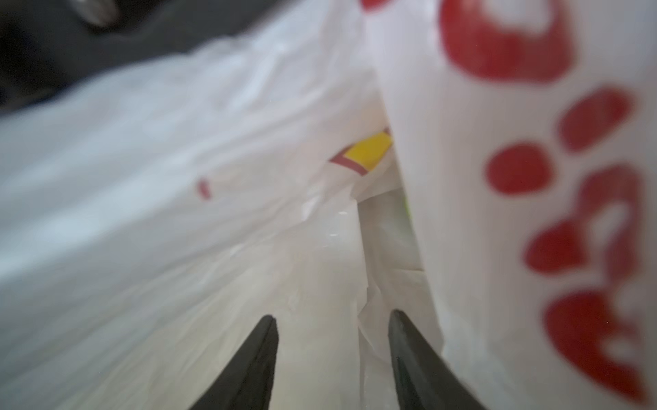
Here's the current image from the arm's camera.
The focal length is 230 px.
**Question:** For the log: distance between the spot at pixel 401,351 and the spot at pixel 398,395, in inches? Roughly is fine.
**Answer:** 1 in.

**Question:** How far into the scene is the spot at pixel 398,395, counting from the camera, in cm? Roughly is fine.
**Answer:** 9 cm.

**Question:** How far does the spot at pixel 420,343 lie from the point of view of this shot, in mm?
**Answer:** 69 mm.

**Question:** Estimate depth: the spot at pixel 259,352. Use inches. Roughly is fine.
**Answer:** 3 in.

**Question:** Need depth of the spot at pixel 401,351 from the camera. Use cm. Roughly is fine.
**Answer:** 7 cm.

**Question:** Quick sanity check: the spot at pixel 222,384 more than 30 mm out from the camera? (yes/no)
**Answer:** Yes.

